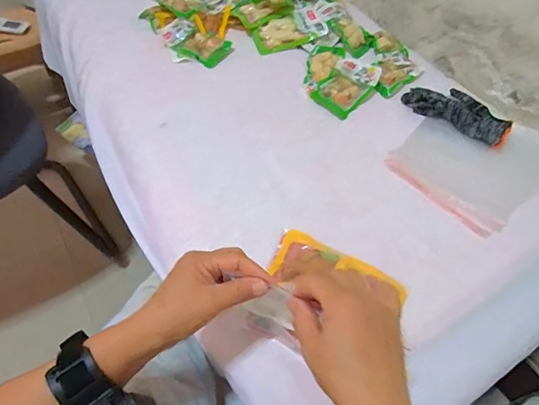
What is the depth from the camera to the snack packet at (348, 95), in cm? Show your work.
Edges: (328, 111), (377, 67)
Real size across the line of sight: about 11.3 cm
Size in the image = sqrt((377 - 328)^2 + (111 - 67)^2) = 66 px
Focal length: about 410 px
Distance = focal length * real size / size in the image = 410 * 11.3 / 66 = 70.2 cm
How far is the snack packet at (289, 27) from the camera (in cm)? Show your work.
Edges: (257, 50), (324, 23)
Real size across the line of sight: about 13.9 cm
Size in the image = sqrt((324 - 257)^2 + (50 - 23)^2) = 72 px
Distance = focal length * real size / size in the image = 410 * 13.9 / 72 = 79.2 cm
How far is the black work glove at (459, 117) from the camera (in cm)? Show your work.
Edges: (409, 89), (508, 133)
Real size across the line of sight: about 18.1 cm
Size in the image = sqrt((508 - 409)^2 + (133 - 89)^2) = 108 px
Distance = focal length * real size / size in the image = 410 * 18.1 / 108 = 68.7 cm
